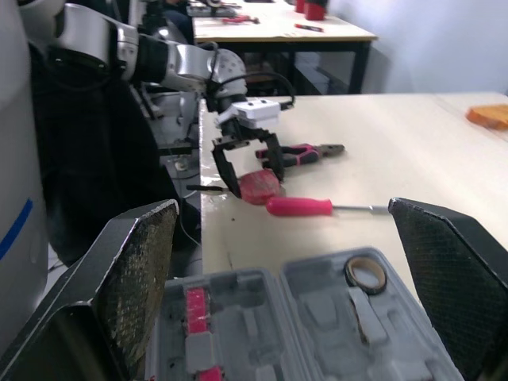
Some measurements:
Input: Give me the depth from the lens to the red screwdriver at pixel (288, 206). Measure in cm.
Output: About 40.5cm.
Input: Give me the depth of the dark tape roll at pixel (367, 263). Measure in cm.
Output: About 33.1cm.
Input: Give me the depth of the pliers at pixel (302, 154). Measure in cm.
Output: About 50.5cm.
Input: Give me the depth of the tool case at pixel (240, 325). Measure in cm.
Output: About 27.5cm.
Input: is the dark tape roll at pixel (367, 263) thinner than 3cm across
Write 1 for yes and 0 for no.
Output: 0
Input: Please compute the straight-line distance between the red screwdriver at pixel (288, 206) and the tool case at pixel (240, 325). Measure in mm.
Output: About 172mm.
